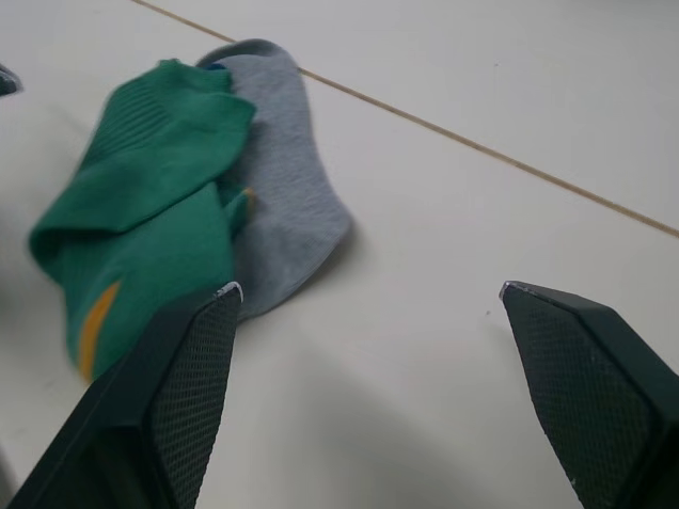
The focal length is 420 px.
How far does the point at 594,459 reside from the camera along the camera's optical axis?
68 millimetres

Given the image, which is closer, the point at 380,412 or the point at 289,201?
the point at 380,412

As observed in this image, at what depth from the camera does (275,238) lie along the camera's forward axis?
0.175 m

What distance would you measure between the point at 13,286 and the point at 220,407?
184mm

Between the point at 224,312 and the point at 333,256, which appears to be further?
the point at 333,256

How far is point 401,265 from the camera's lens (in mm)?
173

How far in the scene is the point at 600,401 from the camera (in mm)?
66

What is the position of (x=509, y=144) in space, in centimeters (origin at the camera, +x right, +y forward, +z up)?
(8.3, 20.2, 5.4)

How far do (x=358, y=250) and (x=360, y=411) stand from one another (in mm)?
70

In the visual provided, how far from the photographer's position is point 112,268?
158 millimetres

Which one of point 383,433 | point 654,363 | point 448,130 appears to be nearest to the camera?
point 654,363

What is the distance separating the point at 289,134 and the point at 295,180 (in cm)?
3.7

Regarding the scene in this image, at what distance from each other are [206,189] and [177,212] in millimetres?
16

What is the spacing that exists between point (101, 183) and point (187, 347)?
151 mm

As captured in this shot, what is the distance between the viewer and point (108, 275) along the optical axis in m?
0.154

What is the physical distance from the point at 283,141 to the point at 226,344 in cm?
15.0

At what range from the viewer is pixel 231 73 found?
0.845 ft

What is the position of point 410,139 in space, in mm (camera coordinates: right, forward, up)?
(38, 220, 61)

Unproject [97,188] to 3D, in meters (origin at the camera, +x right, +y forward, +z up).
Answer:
(-0.108, 0.185, 0.030)

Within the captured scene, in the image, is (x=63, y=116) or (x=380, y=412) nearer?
(x=380, y=412)

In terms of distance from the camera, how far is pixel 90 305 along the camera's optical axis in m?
0.148

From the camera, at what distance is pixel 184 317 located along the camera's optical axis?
0.074 m

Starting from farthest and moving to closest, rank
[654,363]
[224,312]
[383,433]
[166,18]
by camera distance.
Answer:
[166,18] → [383,433] → [224,312] → [654,363]
